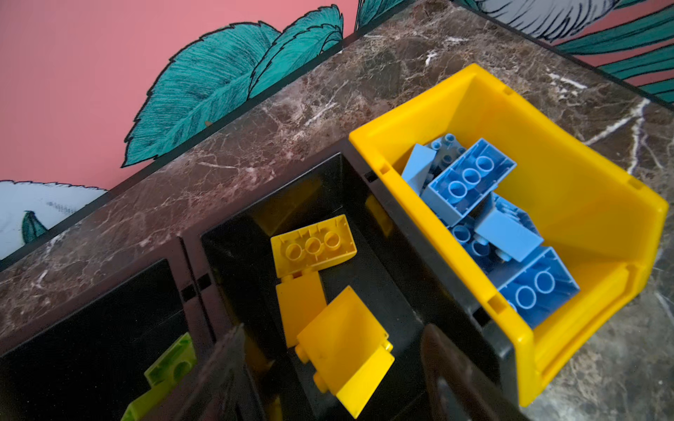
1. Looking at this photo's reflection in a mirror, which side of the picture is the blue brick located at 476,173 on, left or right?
Left
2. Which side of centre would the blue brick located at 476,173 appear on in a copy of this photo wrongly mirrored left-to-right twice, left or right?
Right
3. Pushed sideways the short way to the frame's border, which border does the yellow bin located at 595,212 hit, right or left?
Right
